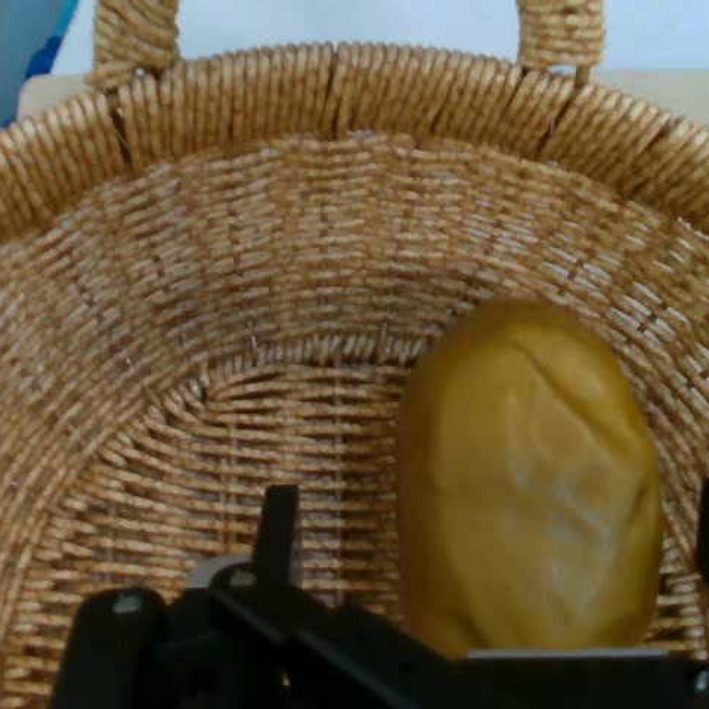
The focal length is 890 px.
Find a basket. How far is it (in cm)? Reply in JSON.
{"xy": [343, 105], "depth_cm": 20.2}
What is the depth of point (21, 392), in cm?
22.4
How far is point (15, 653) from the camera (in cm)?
21.7
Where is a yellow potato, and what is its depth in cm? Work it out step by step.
Pixel: (528, 467)
Edge pixels: (397, 480), (659, 473)
Span in the image = √((659 − 397)² + (480 − 473)²) = 262 px
Physical span ≈ 5.2 cm
Depth = focal length × physical span / span in the image = 890 × 5.2 / 262 = 17.7 cm
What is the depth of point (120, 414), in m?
0.237
